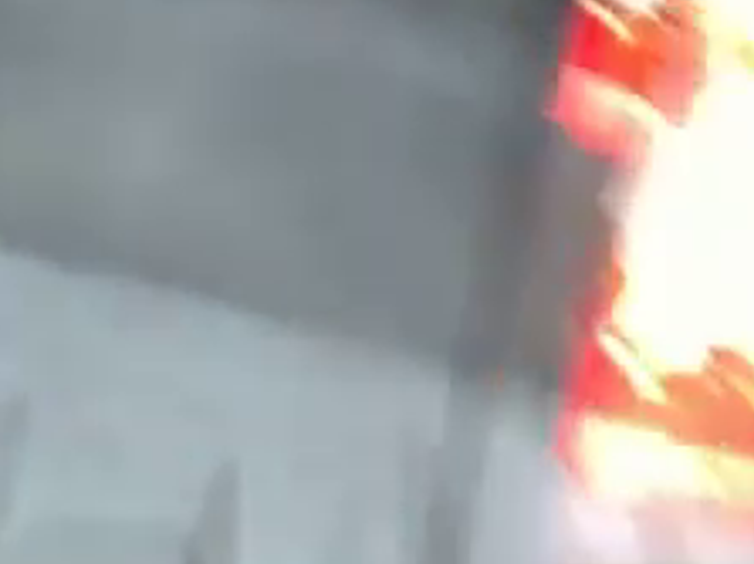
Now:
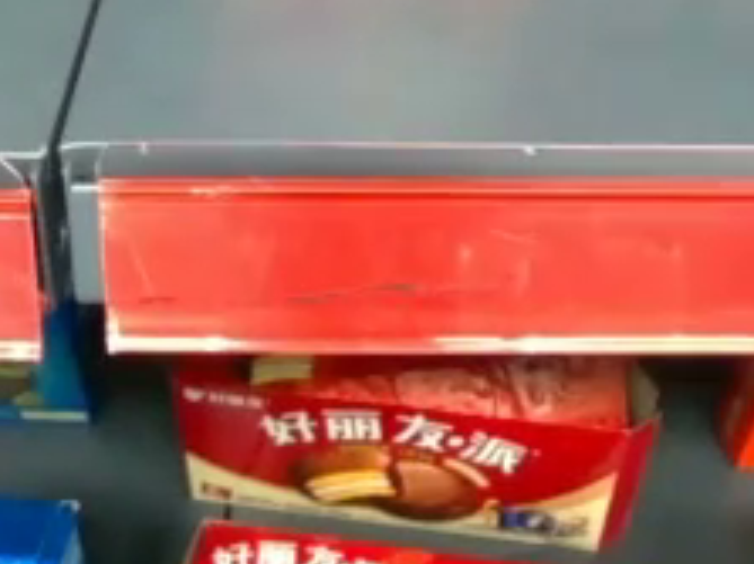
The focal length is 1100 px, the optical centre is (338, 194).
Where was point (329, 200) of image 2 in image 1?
out of view
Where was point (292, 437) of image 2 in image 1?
out of view
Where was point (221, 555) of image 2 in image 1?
out of view
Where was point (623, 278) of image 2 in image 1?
out of view
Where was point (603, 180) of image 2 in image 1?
out of view
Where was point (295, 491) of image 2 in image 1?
out of view
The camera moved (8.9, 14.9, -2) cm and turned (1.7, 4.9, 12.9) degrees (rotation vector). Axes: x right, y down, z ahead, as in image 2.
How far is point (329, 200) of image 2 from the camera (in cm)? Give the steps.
Same point in image 1: out of view, so can't triangulate
Estimated depth ≈ 25.9 cm
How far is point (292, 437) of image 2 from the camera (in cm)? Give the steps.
Same point in image 1: out of view, so can't triangulate
Estimated depth ≈ 61.3 cm
